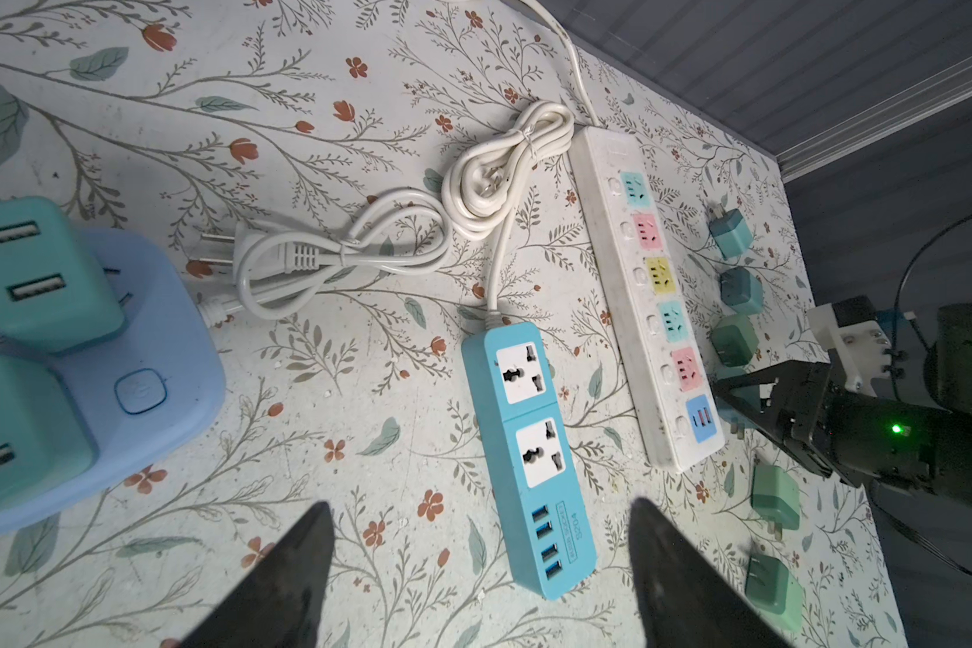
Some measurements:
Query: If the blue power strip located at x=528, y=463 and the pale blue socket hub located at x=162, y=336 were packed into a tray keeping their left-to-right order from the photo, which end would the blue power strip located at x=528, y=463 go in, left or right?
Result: Right.
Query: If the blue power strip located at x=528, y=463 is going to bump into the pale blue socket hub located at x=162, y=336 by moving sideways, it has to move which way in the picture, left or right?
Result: Left.
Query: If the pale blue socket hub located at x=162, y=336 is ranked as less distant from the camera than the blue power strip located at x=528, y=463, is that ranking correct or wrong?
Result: Correct.
